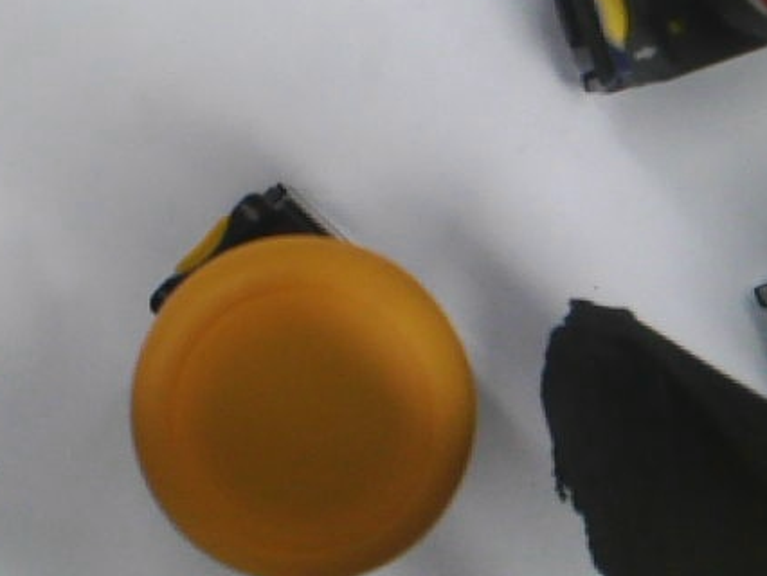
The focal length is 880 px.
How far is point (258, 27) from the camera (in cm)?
17.1
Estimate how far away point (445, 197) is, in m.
0.171
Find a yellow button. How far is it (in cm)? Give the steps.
Location: (305, 395)
Endpoints: (149, 333), (455, 486)
Apparent span = sqrt((455 - 149)**2 + (486 - 333)**2) = 342 px
Real span ~ 3.8 cm
Depth = focal length * real span / apparent span = 880 * 3.8 / 342 = 9.8 cm
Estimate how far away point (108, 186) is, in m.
0.173
